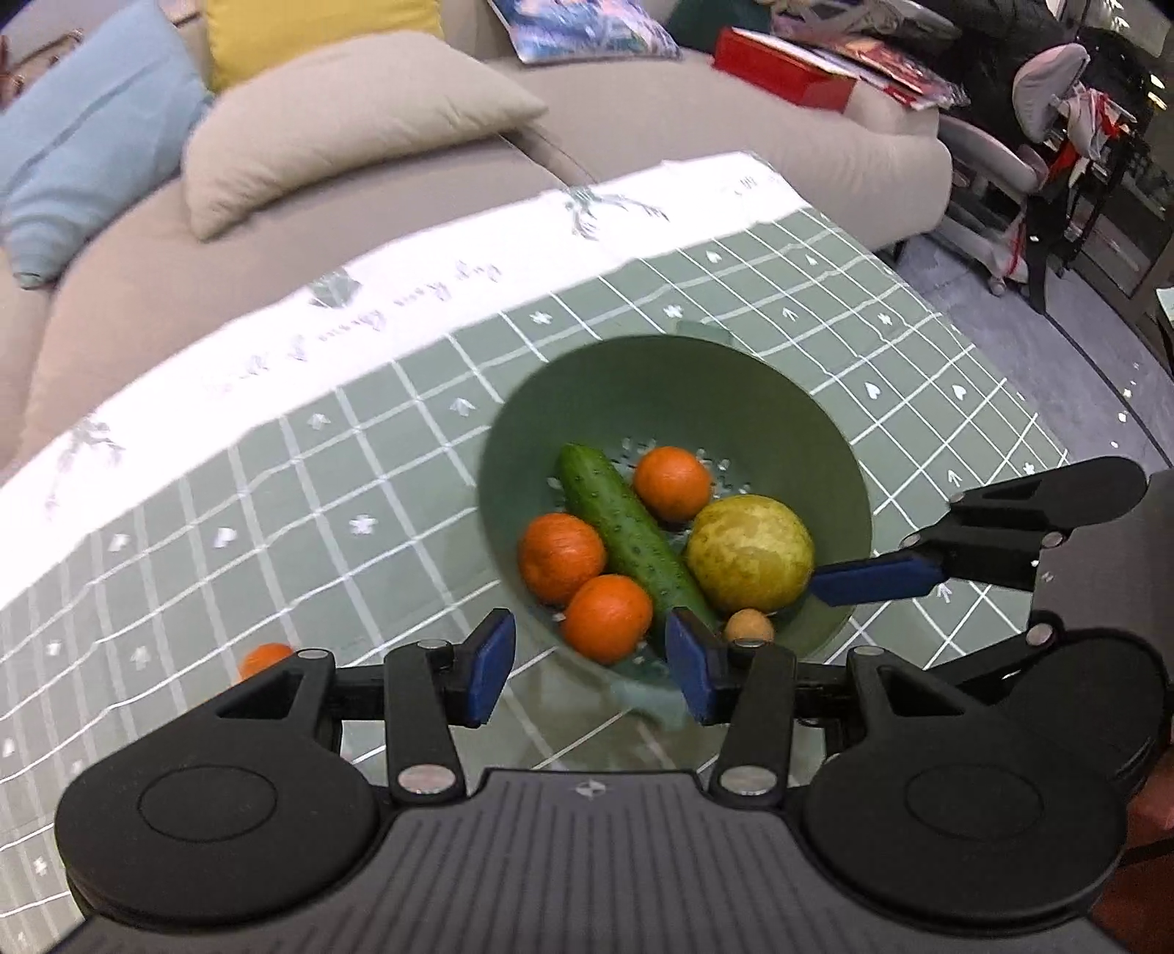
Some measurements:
Determine whether the yellow-green pear at column 749, row 553 is narrower than 100 mm. (yes/no)
yes

Find which of the cucumber at column 624, row 529 and the chair at column 997, row 157 lies farther from the camera.
chair

Distance between the chair at column 997, row 157 and the green checked cloth at column 293, row 514 please
Measure in mm.
1710

